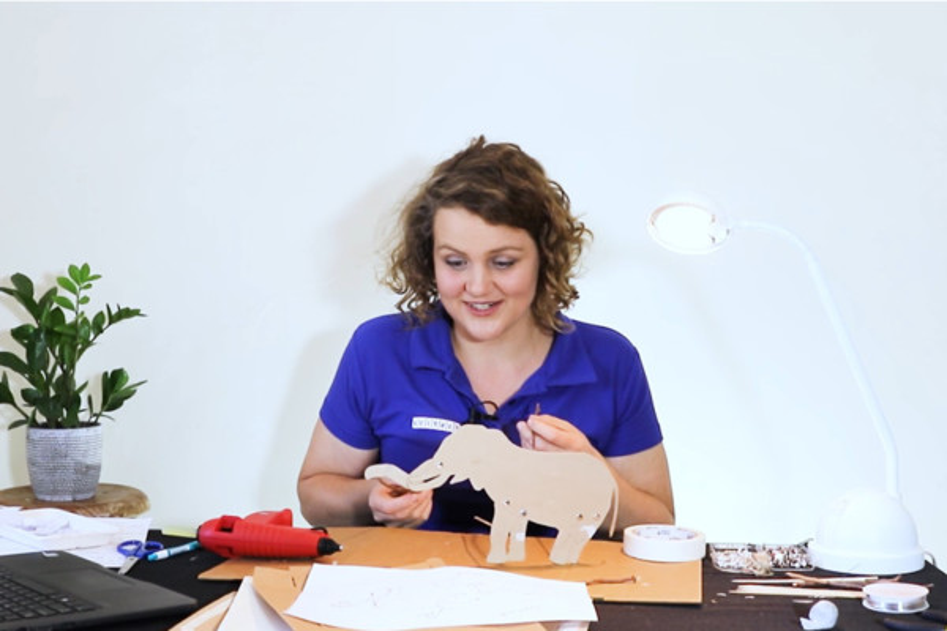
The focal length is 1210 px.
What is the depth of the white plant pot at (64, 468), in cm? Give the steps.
Edges: (26, 460), (102, 460)
Physical span across the line of sight ~ 16.1 cm
Apparent span = 102 - 26 = 76 px
Distance from the camera = focal length * physical span / apparent span = 1210 * 16.1 / 76 = 256.3 cm
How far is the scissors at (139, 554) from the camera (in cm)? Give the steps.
Edges: (118, 570), (160, 542)
Physical span across the line of sight ~ 7.0 cm
Apparent span = sqrt((160 - 118)**2 + (570 - 542)**2) = 50 px
Distance from the camera = focal length * physical span / apparent span = 1210 * 7.0 / 50 = 169.4 cm
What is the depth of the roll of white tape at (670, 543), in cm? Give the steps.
Edges: (622, 540), (706, 544)
Physical span across the line of sight ~ 11.5 cm
Apparent span = sqrt((706 - 622)**2 + (544 - 540)**2) = 84 px
Distance from the camera = focal length * physical span / apparent span = 1210 * 11.5 / 84 = 165.7 cm
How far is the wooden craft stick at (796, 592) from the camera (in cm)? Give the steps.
Edges: (732, 589), (863, 594)
Physical span across the line of sight ~ 16.2 cm
Apparent span = sqrt((863 - 732)**2 + (594 - 589)**2) = 131 px
Distance from the camera = focal length * physical span / apparent span = 1210 * 16.2 / 131 = 149.6 cm
